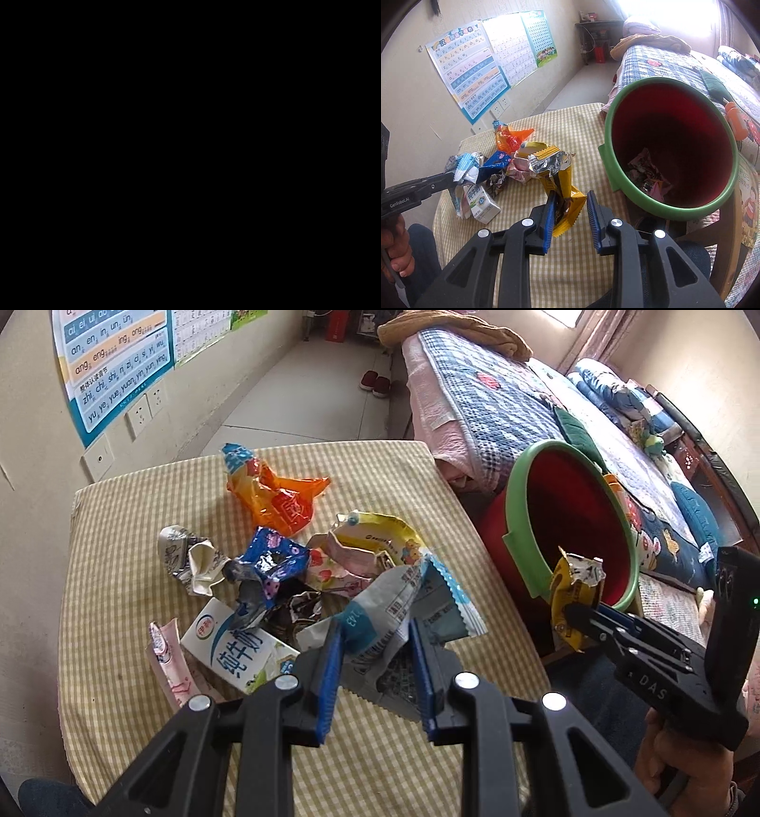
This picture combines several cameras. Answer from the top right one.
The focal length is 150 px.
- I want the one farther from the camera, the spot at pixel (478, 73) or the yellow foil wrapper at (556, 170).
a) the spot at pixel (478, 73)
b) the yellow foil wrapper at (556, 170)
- a) the spot at pixel (478, 73)
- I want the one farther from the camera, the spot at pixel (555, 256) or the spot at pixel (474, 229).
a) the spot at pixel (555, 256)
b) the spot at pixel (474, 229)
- b) the spot at pixel (474, 229)
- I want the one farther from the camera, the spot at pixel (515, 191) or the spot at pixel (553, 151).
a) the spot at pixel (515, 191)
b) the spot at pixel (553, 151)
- a) the spot at pixel (515, 191)
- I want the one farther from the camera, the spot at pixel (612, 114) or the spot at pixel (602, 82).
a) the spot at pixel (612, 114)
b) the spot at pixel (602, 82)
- b) the spot at pixel (602, 82)
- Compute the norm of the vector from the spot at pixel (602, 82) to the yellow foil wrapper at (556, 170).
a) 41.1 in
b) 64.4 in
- b) 64.4 in
